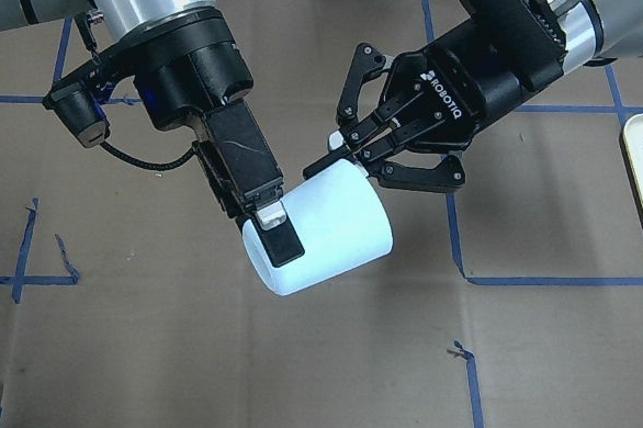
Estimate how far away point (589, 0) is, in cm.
54.1
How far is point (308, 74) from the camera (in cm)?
99.7
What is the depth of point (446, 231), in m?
0.90
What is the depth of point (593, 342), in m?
0.84
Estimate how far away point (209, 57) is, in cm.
49.7
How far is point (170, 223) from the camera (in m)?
0.88
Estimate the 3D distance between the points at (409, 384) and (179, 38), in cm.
47.8
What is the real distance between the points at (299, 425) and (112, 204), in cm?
33.2
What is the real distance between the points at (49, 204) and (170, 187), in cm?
14.1
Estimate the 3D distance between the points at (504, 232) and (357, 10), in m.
0.37
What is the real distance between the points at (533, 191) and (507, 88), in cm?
42.6
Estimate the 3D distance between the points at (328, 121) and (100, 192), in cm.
29.1
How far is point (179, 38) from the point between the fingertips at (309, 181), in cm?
13.6
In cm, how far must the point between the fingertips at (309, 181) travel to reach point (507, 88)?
15.4
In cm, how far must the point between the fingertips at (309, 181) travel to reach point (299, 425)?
33.9
